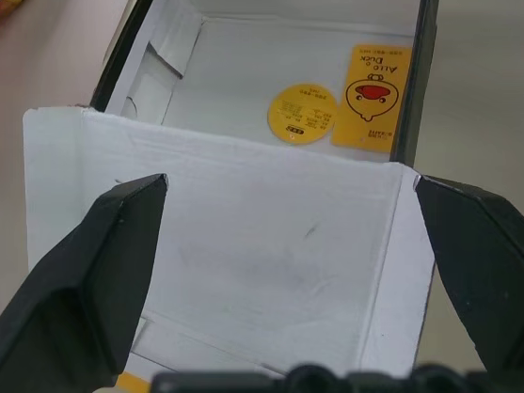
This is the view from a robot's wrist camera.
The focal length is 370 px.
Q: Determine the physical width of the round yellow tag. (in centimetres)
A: That'd be about 4.5cm.
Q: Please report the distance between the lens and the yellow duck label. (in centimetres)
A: I'd estimate 23.4cm.
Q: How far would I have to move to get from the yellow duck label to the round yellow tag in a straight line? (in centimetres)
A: 4.4cm
